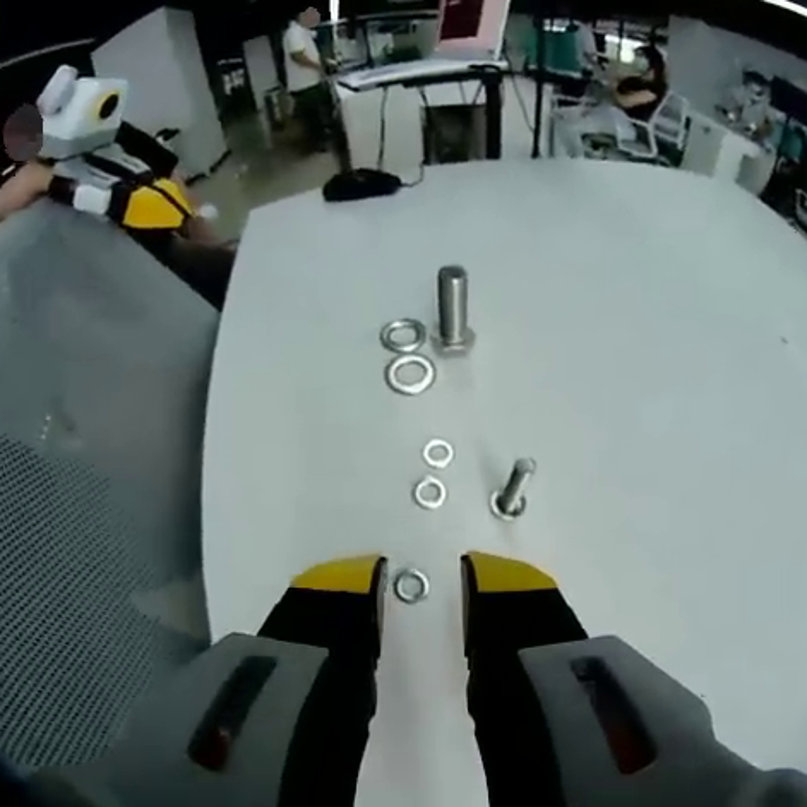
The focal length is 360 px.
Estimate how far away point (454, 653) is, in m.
0.152
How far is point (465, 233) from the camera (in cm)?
37.0
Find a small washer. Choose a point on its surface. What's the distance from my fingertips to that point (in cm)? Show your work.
Where the fingertips would meet: at (440, 543), depth ≈ 12.8 cm
Small washer: at (406, 360), depth ≈ 26.7 cm
Ahead = object depth − fingertip depth = 26.7 − 12.8 = 13.9 cm
Right of the fingertips ≈ -1.4 cm
Down from the fingertips ≈ -8.1 cm
Distance = √(ahead² + right² + down²) = √(13.9² + (-1.4)² + (-8.1)²) = 16.1 cm
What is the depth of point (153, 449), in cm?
23.0
